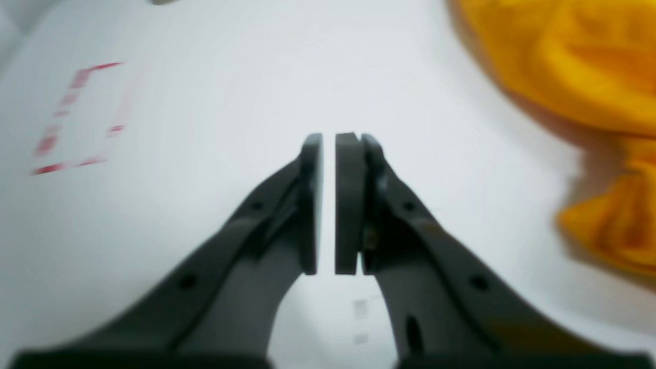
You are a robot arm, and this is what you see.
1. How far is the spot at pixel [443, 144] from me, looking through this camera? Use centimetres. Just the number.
23.9
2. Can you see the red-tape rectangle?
yep
